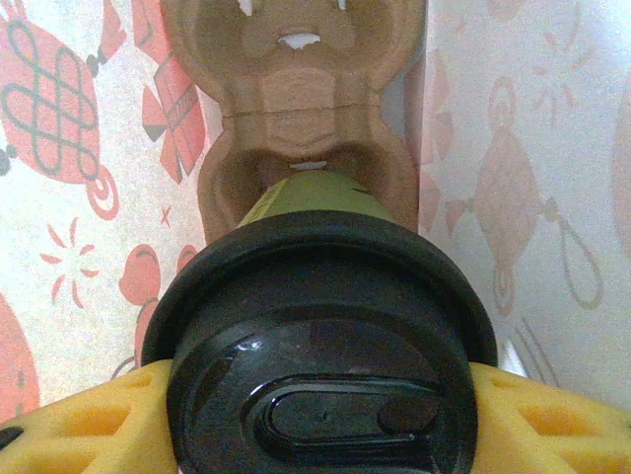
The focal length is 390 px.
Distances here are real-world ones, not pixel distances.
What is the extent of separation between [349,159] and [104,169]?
114 mm

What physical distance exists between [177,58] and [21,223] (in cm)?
11.4

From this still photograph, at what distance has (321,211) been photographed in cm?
8.3

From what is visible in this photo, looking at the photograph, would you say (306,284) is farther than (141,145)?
No

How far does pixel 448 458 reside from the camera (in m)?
0.080

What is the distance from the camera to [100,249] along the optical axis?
0.106 m

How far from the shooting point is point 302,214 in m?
0.082

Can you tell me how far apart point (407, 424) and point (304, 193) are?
2.98 inches

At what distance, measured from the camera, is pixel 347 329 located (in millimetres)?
69

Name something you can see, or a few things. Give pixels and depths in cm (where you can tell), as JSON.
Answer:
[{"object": "brown moulded-pulp cup carrier", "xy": [297, 89]}, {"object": "round black plastic lid", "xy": [325, 346], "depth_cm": 7.0}]

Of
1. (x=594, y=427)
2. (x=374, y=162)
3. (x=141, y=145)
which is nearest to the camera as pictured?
(x=594, y=427)

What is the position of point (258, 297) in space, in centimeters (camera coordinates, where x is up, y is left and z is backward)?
(-1.1, 1.1, -7.2)

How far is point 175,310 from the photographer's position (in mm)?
85

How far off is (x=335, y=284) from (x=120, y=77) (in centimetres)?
10.2

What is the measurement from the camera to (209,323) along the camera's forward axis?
0.073 m

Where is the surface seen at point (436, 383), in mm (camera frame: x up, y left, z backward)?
(-28, -23, -74)

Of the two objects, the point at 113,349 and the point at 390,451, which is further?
the point at 113,349

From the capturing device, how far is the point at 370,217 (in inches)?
3.30
